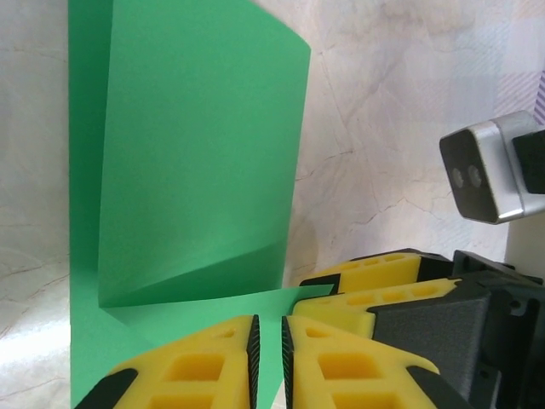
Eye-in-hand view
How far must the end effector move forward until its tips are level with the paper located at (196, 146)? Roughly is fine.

0.05 m or so.

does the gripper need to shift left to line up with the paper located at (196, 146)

yes

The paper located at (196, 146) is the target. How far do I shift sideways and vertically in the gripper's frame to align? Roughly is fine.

It's 0.03 m to the left and 0.04 m up in the gripper's frame.

